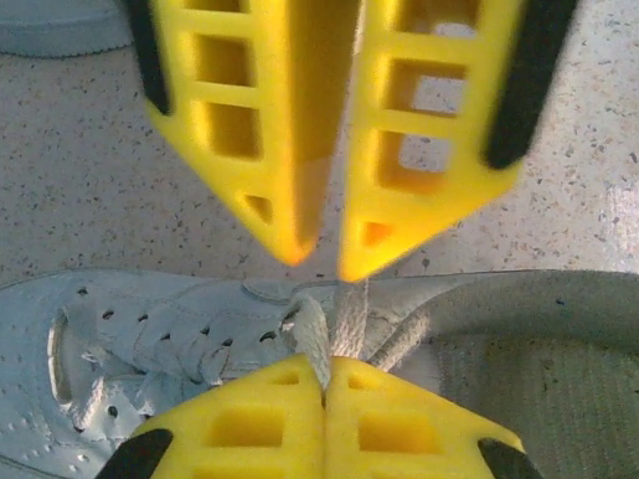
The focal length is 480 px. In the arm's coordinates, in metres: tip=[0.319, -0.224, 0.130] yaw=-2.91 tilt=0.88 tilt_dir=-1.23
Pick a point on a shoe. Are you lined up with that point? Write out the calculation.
Shoe: pixel (593, 364)
Where the gripper would land if it went straight down: (362, 401)
Offset right in the picture: about 0.084 m
Offset up in the picture: about 0.012 m
Picture right, in the arm's axes = (cos(yaw), sin(yaw)) = (cos(-2.91), sin(-2.91)) = (-0.973, -0.230)
Picture up, in the arm's axes = (-sin(yaw), cos(yaw)) = (0.230, -0.973)
Move = offset right * picture right + offset up * picture up = 0.084 * (-0.973, -0.230) + 0.012 * (0.230, -0.973) = (-0.079, -0.031) m
Goal = tip + move = (0.319, -0.224) + (-0.079, -0.031) = (0.240, -0.255) m
Distance to move = sqrt((-0.079)^2 + (-0.031)^2) = 0.085 m
Lined up (within 0.02 m)? 0.085 >= 0.02, so no
